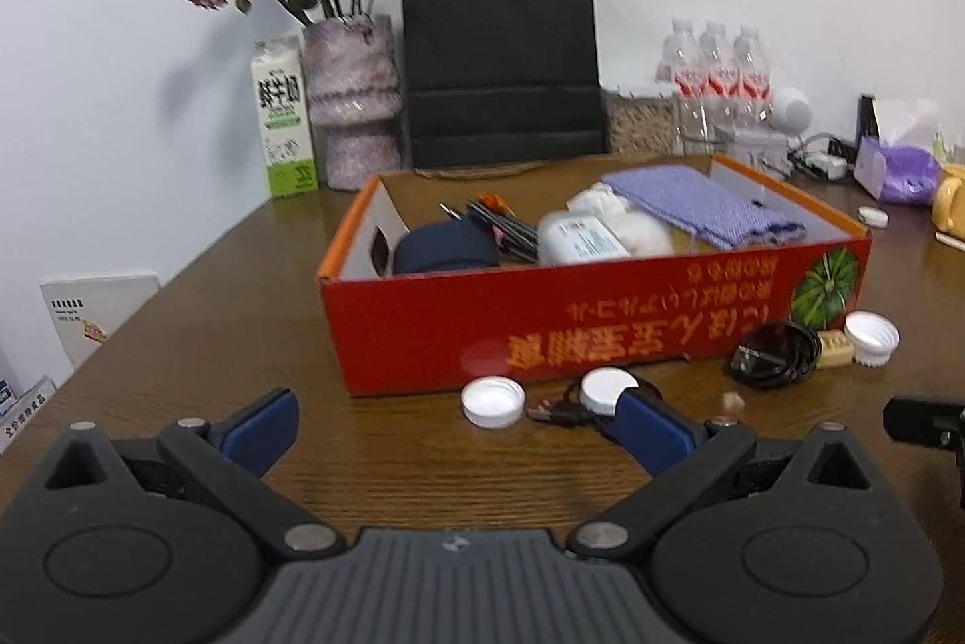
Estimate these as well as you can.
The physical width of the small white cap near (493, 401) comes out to 31mm.
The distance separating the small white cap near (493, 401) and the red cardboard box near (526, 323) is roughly 42mm.
